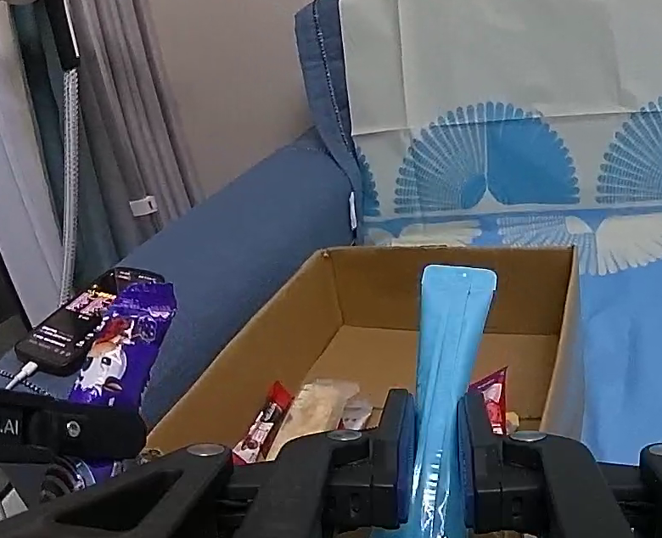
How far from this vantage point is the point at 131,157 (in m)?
1.103

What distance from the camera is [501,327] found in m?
0.644

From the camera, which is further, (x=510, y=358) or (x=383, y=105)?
(x=383, y=105)

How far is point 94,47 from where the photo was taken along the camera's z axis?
96.7 centimetres

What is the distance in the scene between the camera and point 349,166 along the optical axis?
95.5 centimetres

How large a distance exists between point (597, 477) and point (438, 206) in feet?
2.844

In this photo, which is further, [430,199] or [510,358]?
[430,199]

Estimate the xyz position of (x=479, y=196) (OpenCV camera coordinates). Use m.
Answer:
(0.214, -0.106, 0.904)

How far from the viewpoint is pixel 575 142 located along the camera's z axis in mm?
826

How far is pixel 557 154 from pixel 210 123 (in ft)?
2.453

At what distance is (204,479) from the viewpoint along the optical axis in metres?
0.087

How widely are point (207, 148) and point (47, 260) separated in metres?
0.428

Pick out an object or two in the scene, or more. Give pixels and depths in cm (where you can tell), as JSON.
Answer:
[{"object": "long light-blue stick pack", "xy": [447, 368], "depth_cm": 14.1}, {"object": "purple packet", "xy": [120, 343]}, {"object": "open cardboard box", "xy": [567, 333], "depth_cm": 46.2}]

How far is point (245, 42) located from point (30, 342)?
0.825 metres

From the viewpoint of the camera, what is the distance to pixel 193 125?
1.318 metres

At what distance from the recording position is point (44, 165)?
3.682ft

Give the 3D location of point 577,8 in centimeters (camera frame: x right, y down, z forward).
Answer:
(32.7, -35.9, 77.0)

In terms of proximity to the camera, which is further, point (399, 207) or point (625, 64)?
point (399, 207)
